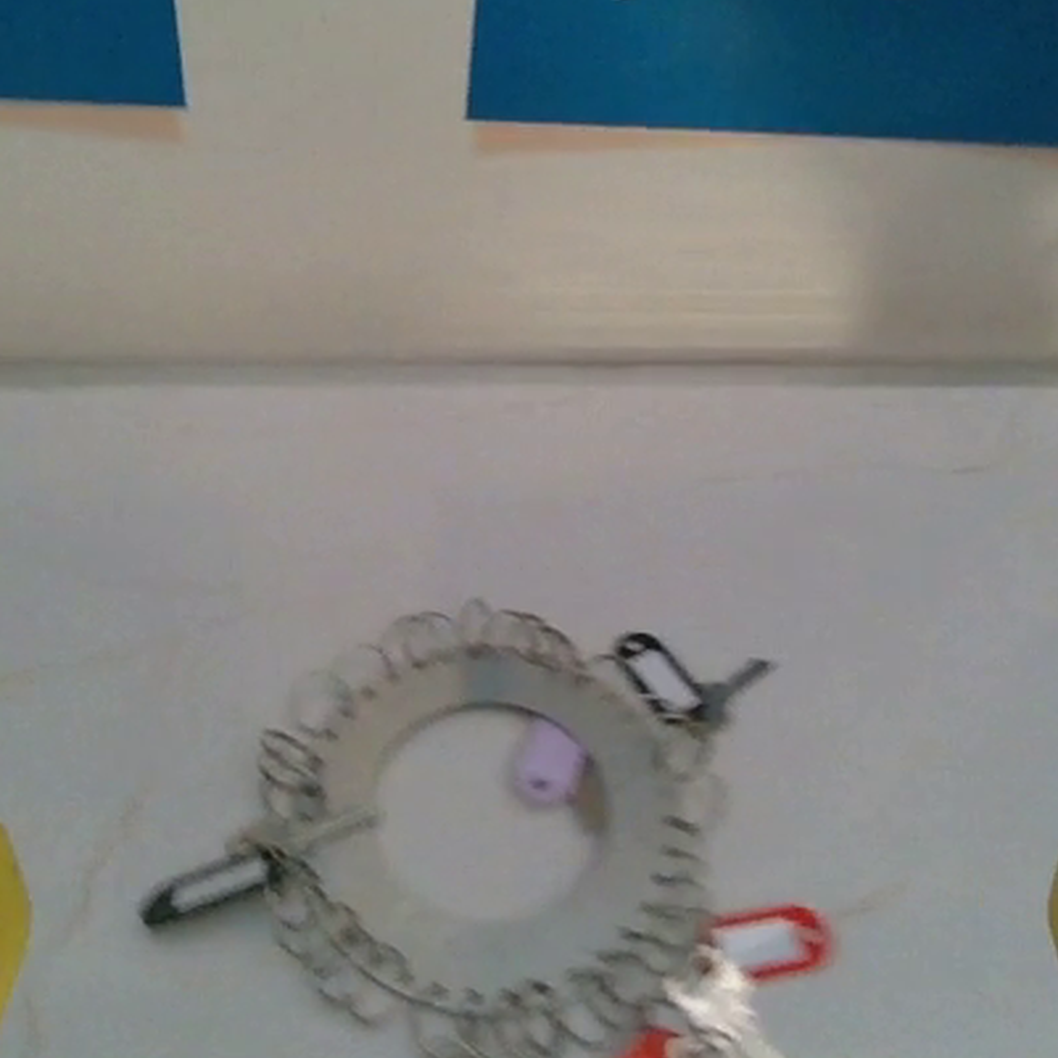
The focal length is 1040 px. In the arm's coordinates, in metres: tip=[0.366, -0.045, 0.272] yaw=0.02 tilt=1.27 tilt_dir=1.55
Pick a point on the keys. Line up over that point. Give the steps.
Keys: at (763, 940)
Going straight down, the gripper lands: below the picture
Gap right in the picture ≈ 0.111 m
Gap up in the picture ≈ 0.107 m
Picture right, in the arm's axes = (cos(yaw), sin(yaw)) = (cos(0.02), sin(0.02)) = (1.000, 0.020)
Picture up, in the arm's axes = (-sin(yaw), cos(yaw)) = (-0.020, 1.000)
Move = gap right × picture right + gap up × picture up = 0.111 × (1.000, 0.020) + 0.107 × (-0.020, 1.000) = (0.109, 0.109) m
Goal = tip + move = (0.366, -0.045) + (0.109, 0.109) = (0.475, 0.064) m
Distance to move = √(0.109² + 0.109²) = 0.154 m
Already lined up (within 0.02 m)? 0.154 ≥ 0.02, so no
